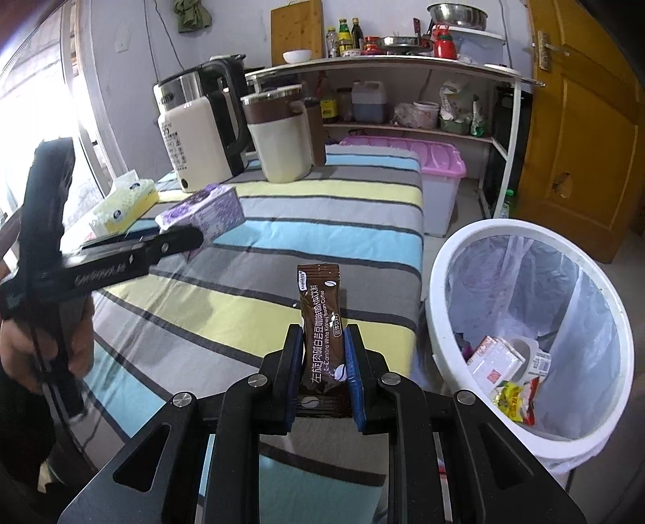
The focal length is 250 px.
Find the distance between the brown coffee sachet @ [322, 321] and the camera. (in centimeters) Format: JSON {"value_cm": 12.6}
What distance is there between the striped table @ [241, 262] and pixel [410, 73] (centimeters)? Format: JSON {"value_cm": 127.6}
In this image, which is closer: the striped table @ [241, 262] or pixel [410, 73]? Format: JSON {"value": "striped table @ [241, 262]"}
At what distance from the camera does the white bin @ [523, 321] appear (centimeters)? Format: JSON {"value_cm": 25.5}
